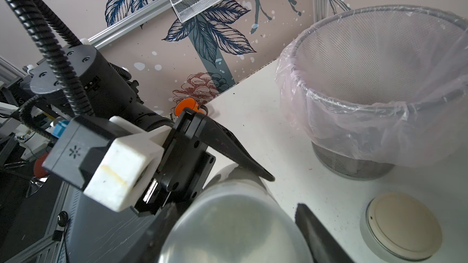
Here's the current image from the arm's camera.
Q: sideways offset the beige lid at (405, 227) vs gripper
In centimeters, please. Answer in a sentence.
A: The arm's lateral step to align the jaws with the beige lid at (405, 227) is 24.7cm right.
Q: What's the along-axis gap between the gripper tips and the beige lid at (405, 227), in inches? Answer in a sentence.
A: In the gripper's forward direction, the gap from the tips to the beige lid at (405, 227) measures 4.1in.
